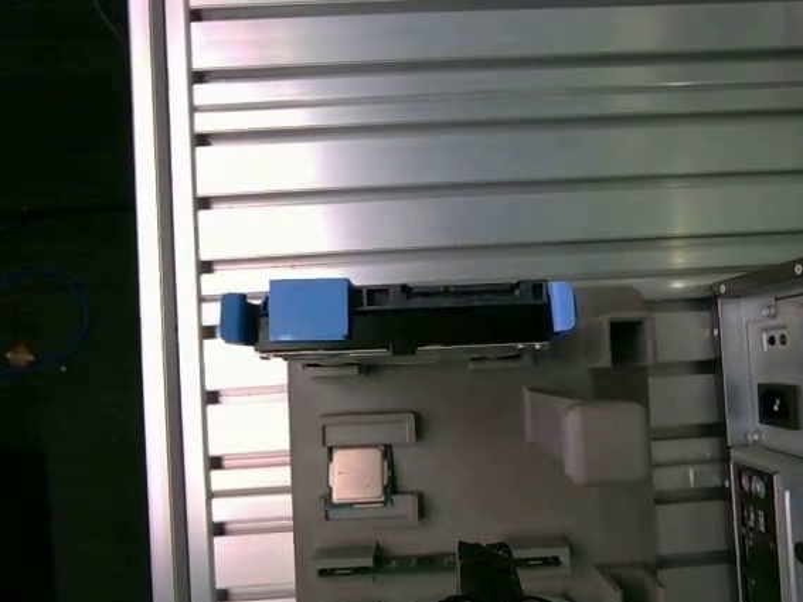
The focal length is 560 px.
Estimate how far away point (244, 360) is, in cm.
34.1
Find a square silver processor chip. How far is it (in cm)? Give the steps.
Pixel: (359, 468)
Opposite edges: (329, 475), (387, 475)
Span in pixels = 387 - 329 = 58 px
Physical span ≈ 3.3 cm
Depth = focal length * physical span / span in pixels = 560 * 3.3 / 58 = 31.9 cm
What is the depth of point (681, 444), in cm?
34.8
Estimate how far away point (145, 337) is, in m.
0.338
